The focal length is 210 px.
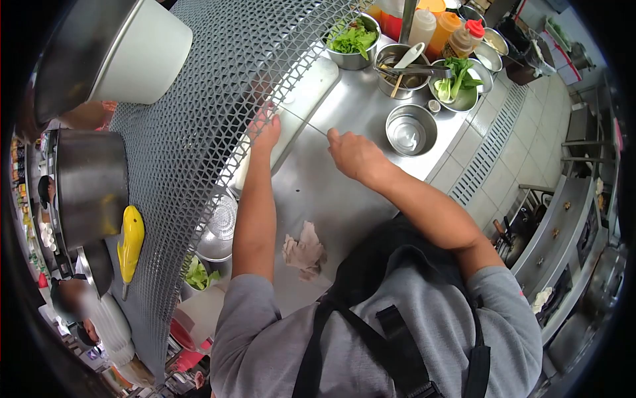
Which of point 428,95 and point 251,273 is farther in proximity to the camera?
point 428,95

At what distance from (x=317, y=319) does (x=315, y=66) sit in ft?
1.883

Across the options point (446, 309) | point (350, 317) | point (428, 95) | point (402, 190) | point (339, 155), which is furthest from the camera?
point (428, 95)

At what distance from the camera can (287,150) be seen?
55.6 centimetres

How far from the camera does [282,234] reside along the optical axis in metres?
0.583

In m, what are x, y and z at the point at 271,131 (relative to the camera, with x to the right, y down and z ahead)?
(-0.119, -0.151, 0.450)

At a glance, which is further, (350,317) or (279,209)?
(279,209)

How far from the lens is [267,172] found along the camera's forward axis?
430mm

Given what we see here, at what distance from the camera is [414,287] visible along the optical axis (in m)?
0.227

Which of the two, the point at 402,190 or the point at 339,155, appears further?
the point at 339,155

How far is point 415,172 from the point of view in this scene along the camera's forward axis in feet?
1.655

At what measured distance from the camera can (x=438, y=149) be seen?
1.590ft

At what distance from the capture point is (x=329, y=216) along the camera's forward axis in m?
0.553

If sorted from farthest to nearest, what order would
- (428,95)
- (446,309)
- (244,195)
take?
(428,95)
(244,195)
(446,309)

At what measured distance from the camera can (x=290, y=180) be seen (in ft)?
1.852

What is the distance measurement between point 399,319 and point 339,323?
0.227 feet

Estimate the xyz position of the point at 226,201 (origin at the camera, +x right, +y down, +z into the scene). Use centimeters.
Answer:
(-28.7, 1.5, 56.8)

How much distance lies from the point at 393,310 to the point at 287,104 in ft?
1.699

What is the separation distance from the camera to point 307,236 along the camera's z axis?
548 mm

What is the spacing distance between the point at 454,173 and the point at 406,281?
128.2 cm

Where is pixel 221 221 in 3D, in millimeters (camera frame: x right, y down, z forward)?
(-310, 77, 573)

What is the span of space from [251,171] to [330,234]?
0.274 m

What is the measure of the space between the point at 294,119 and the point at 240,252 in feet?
1.205
